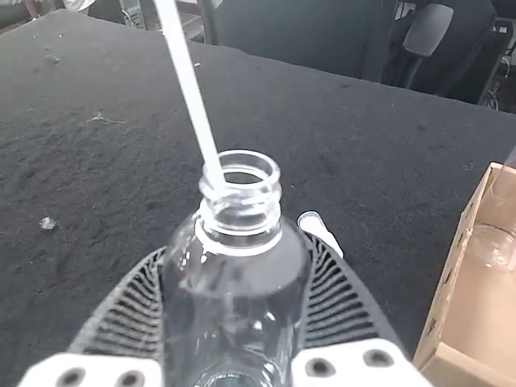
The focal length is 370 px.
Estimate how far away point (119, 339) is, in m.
0.09
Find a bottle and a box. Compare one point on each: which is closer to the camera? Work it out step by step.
Bottle: at (235, 274), depth ≈ 10.1 cm
Box: at (466, 347), depth ≈ 23.0 cm
Comparison: 10.1 < 23.0
Closer: bottle
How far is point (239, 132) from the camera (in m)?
0.40
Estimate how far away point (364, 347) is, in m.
0.08
